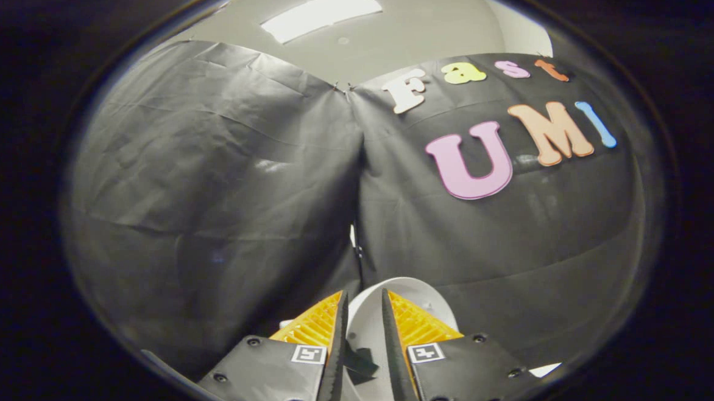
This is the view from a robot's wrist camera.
camera to point column 312, row 232 distance pls
Tell me briefly.
Answer:
55.6 cm or so.
Point column 228, row 316 and point column 517, row 170: distance? Answer in a sentence.
Answer:
It's about 95.1 cm.
What depth would a depth sensor at the camera report for point column 228, row 316? Answer in a sentence.
Answer:
The depth is 27.2 cm.
With point column 517, row 170 as zero, what's the depth of point column 355, row 72? Tell me briefly.
Answer:
Roughly 60.2 cm farther from the camera.
Determine the distance from point column 355, row 72 to point column 269, row 321. Answer in a sentence.
Answer:
The distance is about 157.6 cm.
